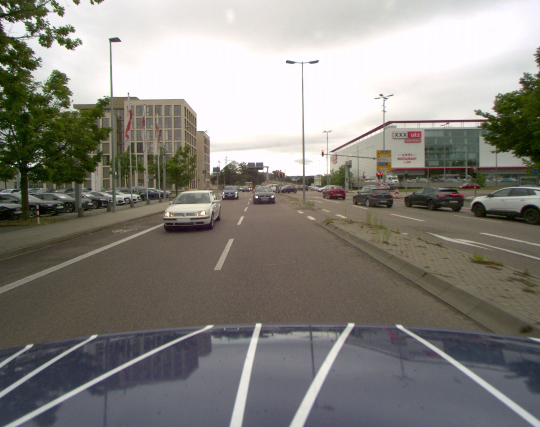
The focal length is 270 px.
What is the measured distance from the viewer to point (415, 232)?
972cm

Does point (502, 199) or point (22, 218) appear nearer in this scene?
point (22, 218)

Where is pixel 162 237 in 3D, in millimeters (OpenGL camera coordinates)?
(-3746, -789, -9493)

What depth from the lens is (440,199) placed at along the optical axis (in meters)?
17.3

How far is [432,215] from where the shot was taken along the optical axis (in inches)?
639

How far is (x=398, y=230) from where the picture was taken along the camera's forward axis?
10080mm

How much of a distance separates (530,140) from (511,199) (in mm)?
19169

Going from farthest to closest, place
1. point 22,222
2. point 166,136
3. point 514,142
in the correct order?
point 166,136
point 514,142
point 22,222

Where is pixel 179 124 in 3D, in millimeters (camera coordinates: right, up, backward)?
(-26248, 25407, -75348)

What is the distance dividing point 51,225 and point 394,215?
1635 centimetres

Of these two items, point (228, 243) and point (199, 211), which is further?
point (199, 211)

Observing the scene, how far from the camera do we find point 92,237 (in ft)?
31.9

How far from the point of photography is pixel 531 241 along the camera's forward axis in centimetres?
869

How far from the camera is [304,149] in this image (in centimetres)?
1898

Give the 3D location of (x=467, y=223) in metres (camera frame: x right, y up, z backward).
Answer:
(8.79, -0.38, -12.75)

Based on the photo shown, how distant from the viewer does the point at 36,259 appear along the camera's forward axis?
22.3ft

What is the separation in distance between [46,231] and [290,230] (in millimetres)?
9153

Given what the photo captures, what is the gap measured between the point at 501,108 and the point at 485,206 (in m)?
18.4

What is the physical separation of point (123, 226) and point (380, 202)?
15.8 metres

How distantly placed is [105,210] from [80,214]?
118 inches

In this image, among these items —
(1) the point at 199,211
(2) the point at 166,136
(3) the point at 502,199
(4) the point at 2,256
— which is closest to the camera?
(4) the point at 2,256

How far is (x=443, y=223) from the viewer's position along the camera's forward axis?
1270 cm

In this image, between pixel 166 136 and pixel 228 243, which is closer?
pixel 228 243
